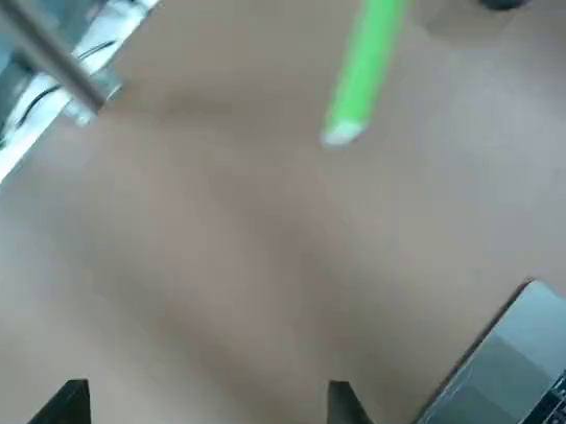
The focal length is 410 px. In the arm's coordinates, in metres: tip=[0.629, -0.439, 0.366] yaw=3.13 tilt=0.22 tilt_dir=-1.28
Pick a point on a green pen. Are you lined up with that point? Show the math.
Green pen: at (364, 65)
Spot straight below the gripper: (251, 320)
Error right in the picture ≈ 0.076 m
Error up in the picture ≈ 0.162 m
Picture right, in the arm's axes = (cos(yaw), sin(yaw)) = (cos(3.13), sin(3.13)) = (-1.000, 0.012)
Picture up, in the arm's axes = (-sin(yaw), cos(yaw)) = (-0.012, -1.000)
Move = error right · picture right + error up · picture up = 0.076 · (-1.000, 0.012) + 0.162 · (-0.012, -1.000) = (-0.078, -0.161) m
New position = tip + move = (0.629, -0.439) + (-0.078, -0.161) = (0.551, -0.600) m
Distance to move = √((-0.078)² + (-0.161)²) = 0.179 m
Lined up (within 0.02 m)? 0.179 ≥ 0.02, so no
